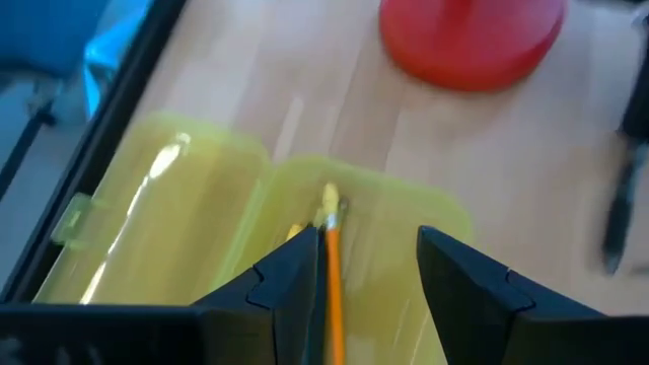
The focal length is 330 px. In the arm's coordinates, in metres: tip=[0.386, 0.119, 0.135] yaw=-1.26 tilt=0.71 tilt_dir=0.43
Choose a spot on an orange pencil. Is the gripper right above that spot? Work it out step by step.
Orange pencil: pixel (332, 274)
Spot straight below the gripper: (361, 277)
Offset right in the picture: about -0.022 m
Offset up in the picture: about 0.002 m
Picture right, in the arm's axes = (cos(yaw), sin(yaw)) = (cos(-1.26), sin(-1.26)) = (0.306, -0.952)
Picture up, in the arm's axes = (-sin(yaw), cos(yaw)) = (0.952, 0.306)
Move = offset right * picture right + offset up * picture up = -0.022 * (0.306, -0.952) + 0.002 * (0.952, 0.306) = (-0.005, 0.022) m
New position = tip + move = (0.386, 0.119) + (-0.005, 0.022) = (0.381, 0.141) m
Distance to move = sqrt((-0.005)^2 + 0.022^2) = 0.023 m
Lined up (within 0.02 m)? 0.023 >= 0.02, so no
